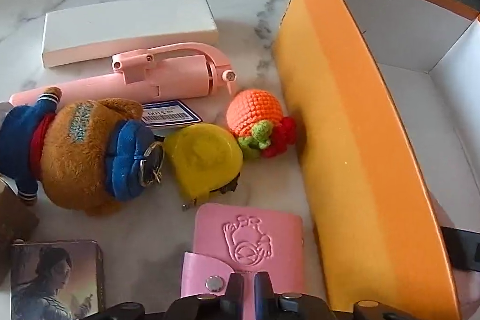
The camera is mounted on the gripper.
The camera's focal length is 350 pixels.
Do you know how wide the yellow tape measure at column 205, row 160 is? In inches, please. Round it.
Roughly 2 inches.
I'm wondering how far the picture card at column 57, row 286 is from the orange box at column 359, row 147. In inches, please. Round it.
Roughly 7 inches.
Estimate the distance between the camera and the yellow tape measure at column 205, row 160. In inches, please. Round it.
Roughly 9 inches.
Measure the bear toy at column 83, row 156 to the yellow tape measure at column 205, row 160, straight line. In inches, please. Round it.
Roughly 3 inches.
